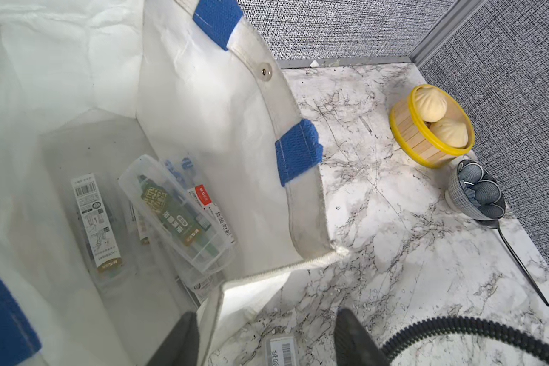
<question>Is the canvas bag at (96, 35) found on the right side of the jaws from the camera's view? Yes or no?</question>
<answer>No</answer>
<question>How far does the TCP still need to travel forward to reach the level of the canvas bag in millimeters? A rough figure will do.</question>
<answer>226 millimetres</answer>
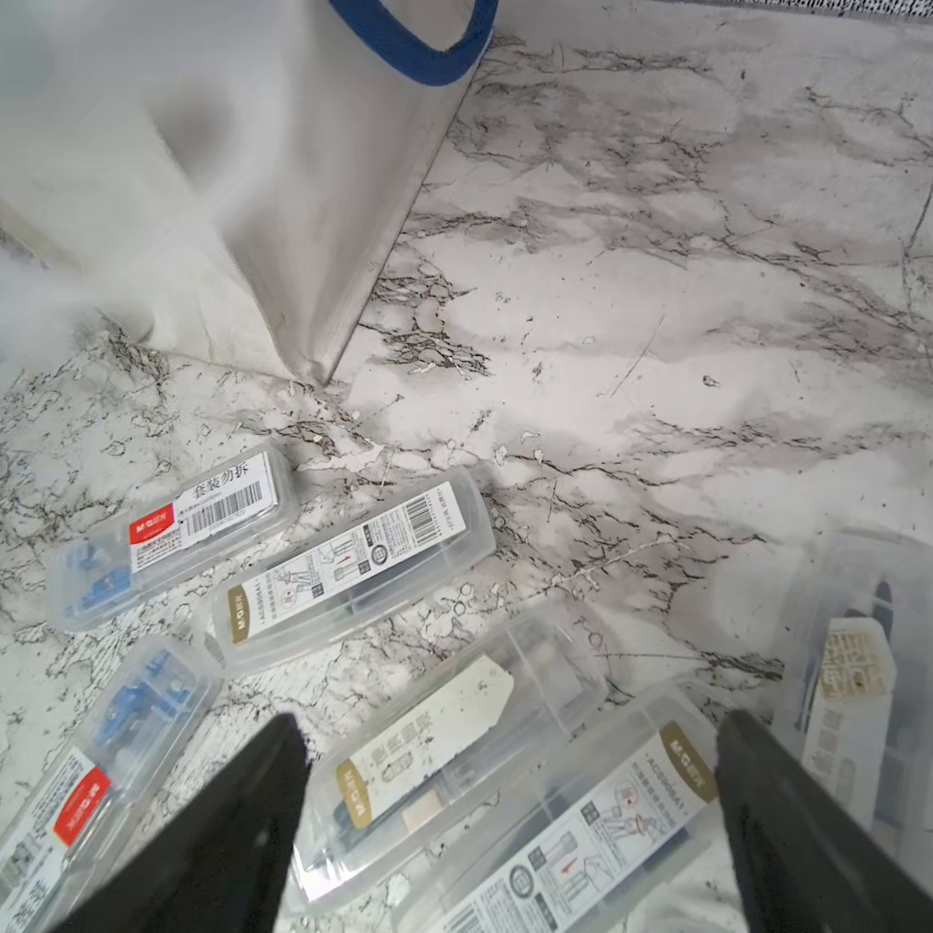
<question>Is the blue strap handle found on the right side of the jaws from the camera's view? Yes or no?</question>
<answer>No</answer>
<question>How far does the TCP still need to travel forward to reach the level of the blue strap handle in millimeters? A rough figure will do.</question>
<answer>222 millimetres</answer>
